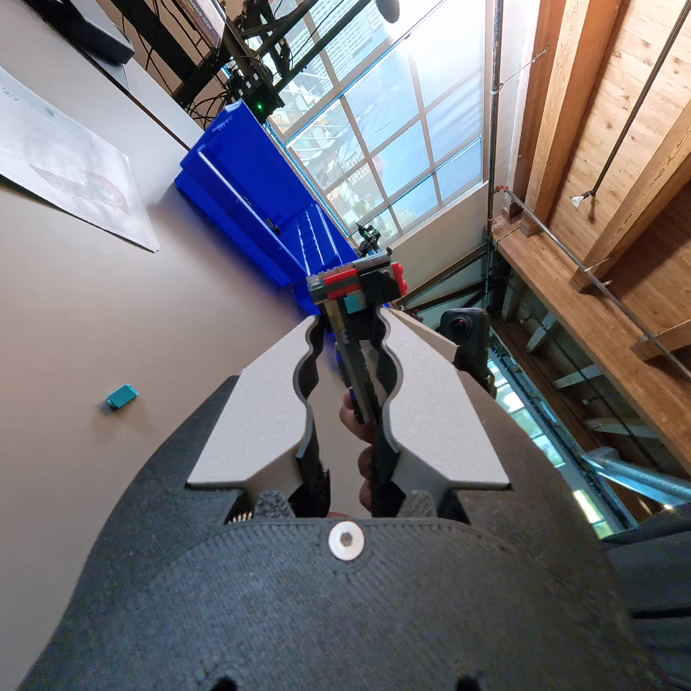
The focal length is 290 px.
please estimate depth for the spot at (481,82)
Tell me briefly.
Depth: 301 centimeters.
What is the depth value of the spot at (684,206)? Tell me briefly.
I'd say 260 centimeters.
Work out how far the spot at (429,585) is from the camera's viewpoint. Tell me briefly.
The spot at (429,585) sits about 5 centimeters away.
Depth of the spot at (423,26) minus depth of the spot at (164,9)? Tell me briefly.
I'd say 82 centimeters.
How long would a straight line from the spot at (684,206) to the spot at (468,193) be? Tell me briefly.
Straight line: 229 centimeters.
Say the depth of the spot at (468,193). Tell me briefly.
I'd estimate 425 centimeters.
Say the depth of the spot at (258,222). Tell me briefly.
Roughly 37 centimeters.
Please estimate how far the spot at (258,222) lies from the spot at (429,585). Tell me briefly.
Roughly 40 centimeters in a straight line.
